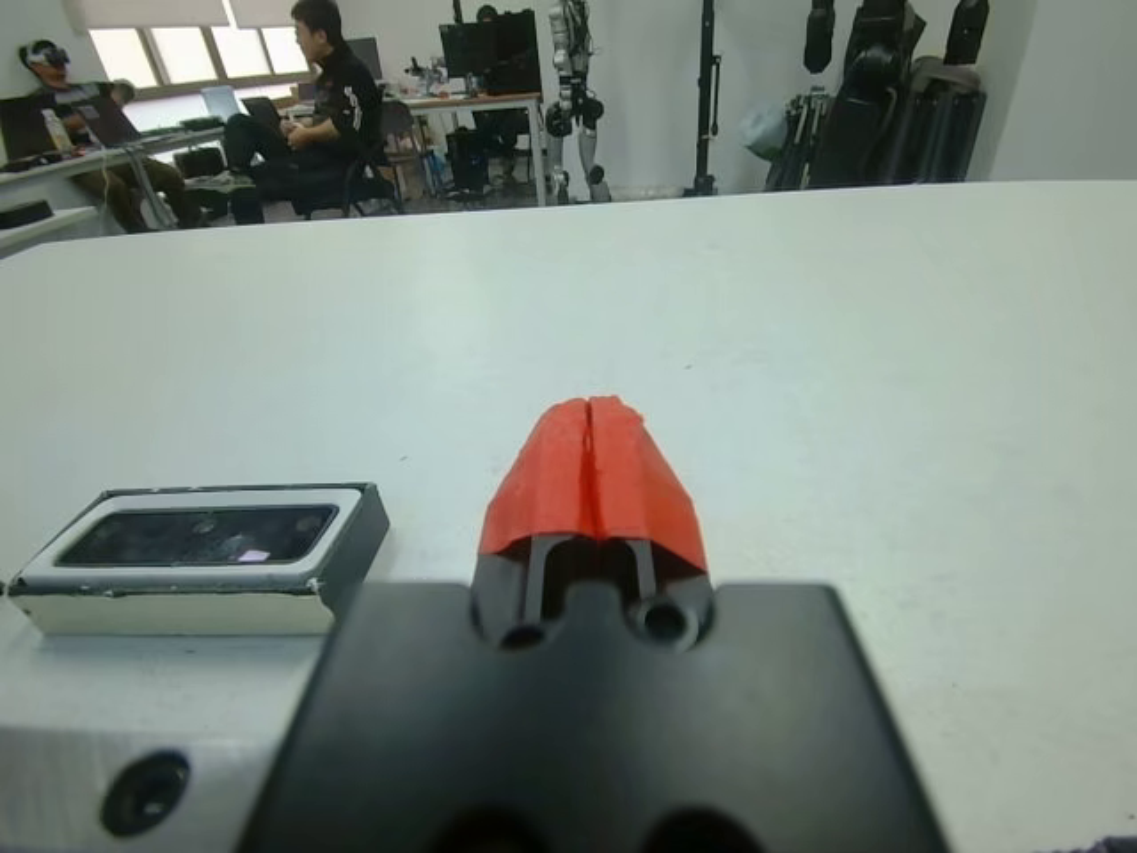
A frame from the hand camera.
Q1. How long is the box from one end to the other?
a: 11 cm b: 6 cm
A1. a

